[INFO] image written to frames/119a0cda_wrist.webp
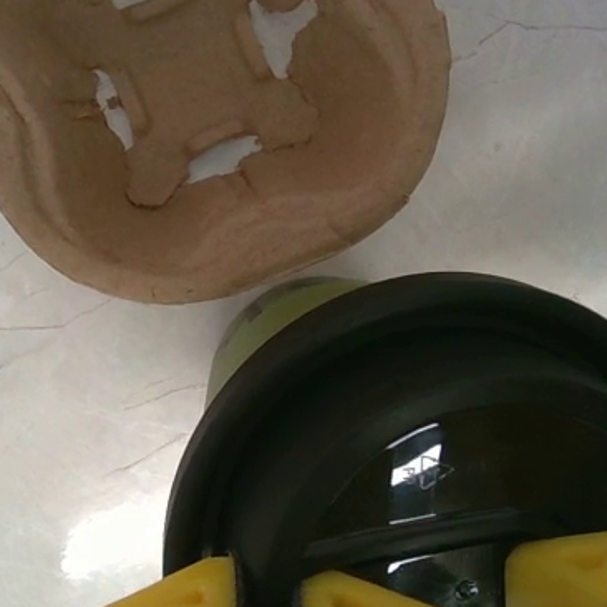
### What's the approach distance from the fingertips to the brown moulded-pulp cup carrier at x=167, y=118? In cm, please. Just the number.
12.4

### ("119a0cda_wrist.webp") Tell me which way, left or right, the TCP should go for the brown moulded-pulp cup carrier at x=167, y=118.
left

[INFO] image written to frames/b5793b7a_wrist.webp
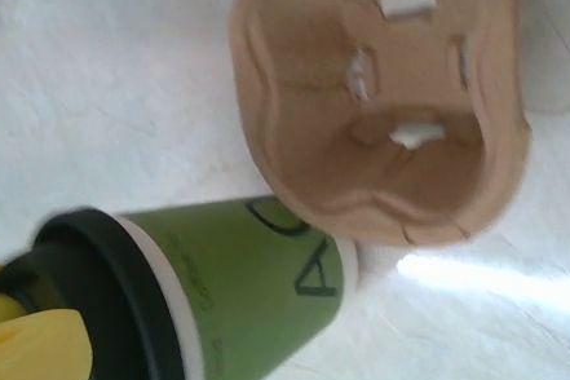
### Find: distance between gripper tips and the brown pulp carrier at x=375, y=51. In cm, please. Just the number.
13.5

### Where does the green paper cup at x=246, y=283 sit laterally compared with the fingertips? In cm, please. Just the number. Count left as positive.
2.9

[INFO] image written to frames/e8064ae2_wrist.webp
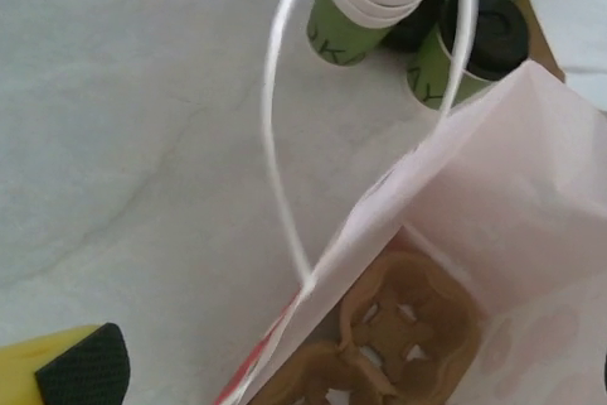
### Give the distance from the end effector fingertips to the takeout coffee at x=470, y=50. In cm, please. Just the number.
35.4

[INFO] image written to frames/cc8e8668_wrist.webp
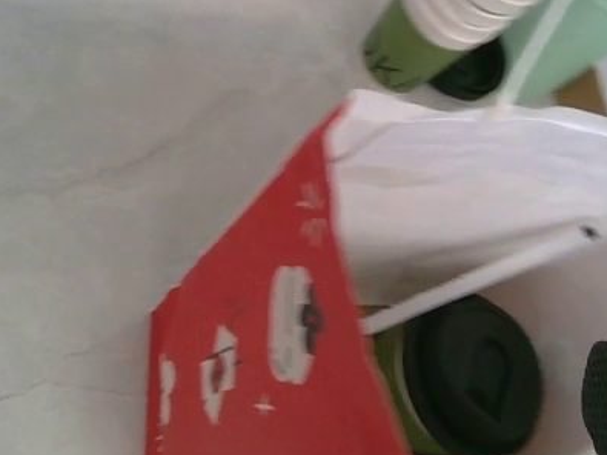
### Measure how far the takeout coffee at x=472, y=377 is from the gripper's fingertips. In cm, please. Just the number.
25.4

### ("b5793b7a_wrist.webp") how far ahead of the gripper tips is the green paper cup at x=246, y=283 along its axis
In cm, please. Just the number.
6.1

